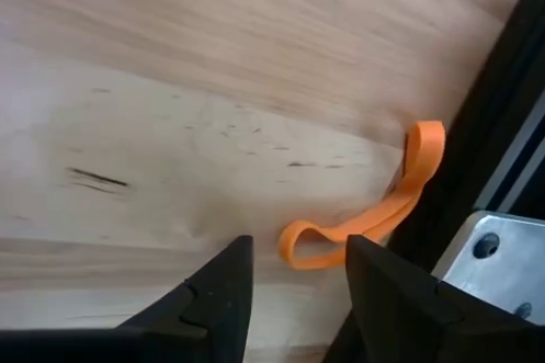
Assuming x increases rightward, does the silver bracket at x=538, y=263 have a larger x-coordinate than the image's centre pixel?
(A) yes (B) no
A

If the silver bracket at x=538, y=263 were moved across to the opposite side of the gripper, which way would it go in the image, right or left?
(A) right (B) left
B

